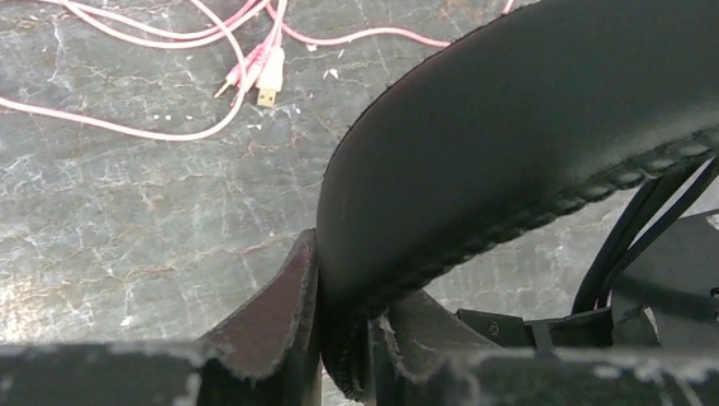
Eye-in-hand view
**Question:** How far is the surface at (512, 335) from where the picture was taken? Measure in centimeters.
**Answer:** ~19.7 centimeters

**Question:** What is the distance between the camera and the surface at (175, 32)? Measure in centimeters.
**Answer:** ~36.6 centimeters

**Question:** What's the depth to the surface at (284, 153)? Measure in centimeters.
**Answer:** ~38.4 centimeters

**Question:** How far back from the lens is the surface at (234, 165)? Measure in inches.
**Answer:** ~14.6 inches

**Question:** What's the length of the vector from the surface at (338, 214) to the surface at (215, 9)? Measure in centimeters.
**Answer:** ~33.0 centimeters

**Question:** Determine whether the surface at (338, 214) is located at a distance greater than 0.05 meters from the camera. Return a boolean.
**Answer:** true

